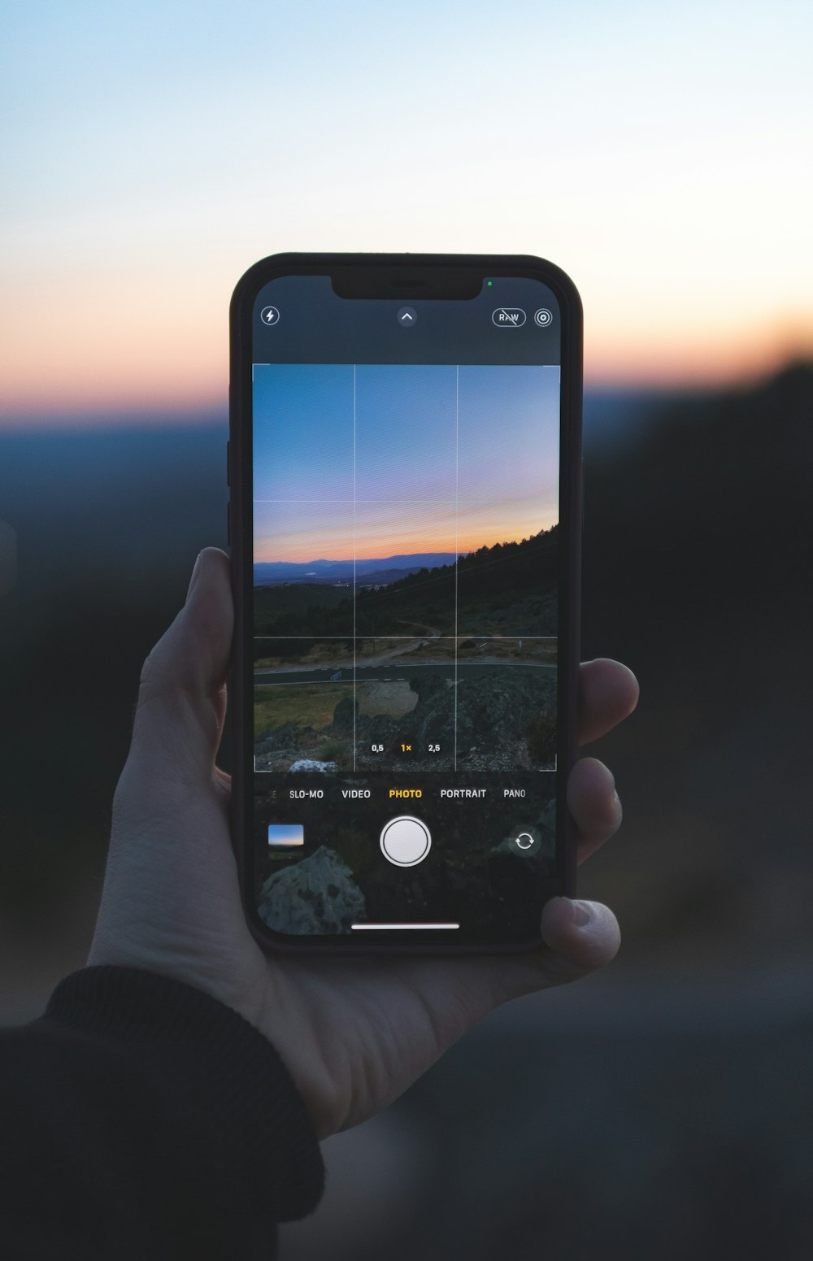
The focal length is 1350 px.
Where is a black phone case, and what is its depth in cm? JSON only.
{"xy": [242, 561], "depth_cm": 31.4}
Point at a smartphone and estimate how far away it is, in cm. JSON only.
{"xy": [405, 597], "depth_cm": 31.6}
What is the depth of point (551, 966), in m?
0.317
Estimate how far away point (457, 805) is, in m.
0.321
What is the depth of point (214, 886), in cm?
30.8
